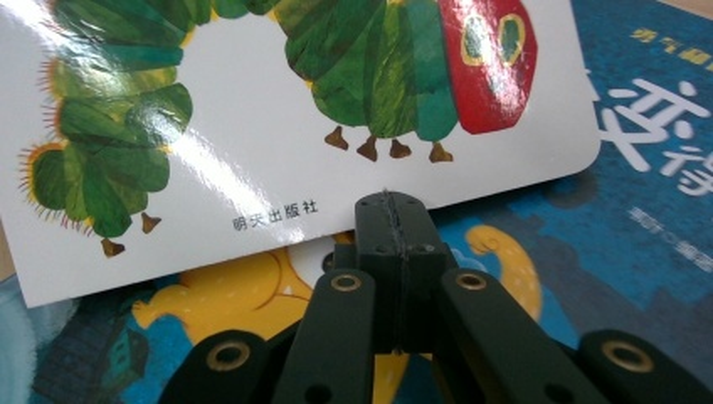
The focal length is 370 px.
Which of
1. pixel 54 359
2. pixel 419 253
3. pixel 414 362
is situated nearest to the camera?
pixel 419 253

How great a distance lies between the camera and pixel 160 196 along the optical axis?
9.9cm

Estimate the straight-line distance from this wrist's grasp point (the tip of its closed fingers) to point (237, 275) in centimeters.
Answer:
5.0

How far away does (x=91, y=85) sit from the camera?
98 millimetres

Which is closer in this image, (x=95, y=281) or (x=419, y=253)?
(x=419, y=253)

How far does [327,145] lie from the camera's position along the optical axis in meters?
0.10

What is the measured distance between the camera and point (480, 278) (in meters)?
0.07

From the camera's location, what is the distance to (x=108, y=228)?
0.10 metres

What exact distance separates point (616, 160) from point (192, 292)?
141 mm

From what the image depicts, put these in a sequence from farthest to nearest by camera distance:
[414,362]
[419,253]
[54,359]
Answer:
[54,359], [414,362], [419,253]

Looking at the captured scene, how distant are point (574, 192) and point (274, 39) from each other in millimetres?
99

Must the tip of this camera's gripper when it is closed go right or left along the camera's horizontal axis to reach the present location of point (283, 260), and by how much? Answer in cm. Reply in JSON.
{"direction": "left", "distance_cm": 3.2}

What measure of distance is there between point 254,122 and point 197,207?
2.8cm

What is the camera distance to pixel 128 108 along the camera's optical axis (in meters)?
0.10

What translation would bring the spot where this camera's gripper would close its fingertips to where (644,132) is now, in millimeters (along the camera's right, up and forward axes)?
(85, 29, 5)

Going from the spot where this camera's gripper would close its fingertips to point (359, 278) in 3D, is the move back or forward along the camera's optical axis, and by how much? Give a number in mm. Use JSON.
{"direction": "back", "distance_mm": 43}

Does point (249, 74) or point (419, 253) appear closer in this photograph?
point (419, 253)

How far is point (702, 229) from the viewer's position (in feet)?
0.32

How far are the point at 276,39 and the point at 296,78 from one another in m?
0.01

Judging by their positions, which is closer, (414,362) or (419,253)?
(419,253)

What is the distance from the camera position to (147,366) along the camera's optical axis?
4.24 inches

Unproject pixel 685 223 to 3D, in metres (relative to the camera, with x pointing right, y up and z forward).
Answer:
(0.091, -0.006, 0.100)

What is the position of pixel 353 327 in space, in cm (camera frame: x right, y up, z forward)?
(0.0, -1.9, 5.6)

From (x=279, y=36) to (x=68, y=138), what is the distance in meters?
0.06

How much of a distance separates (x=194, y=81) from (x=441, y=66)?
6.8cm

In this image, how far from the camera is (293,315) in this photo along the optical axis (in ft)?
0.35

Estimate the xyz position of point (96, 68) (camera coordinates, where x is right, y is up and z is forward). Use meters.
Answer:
(-0.070, 0.036, 0.098)
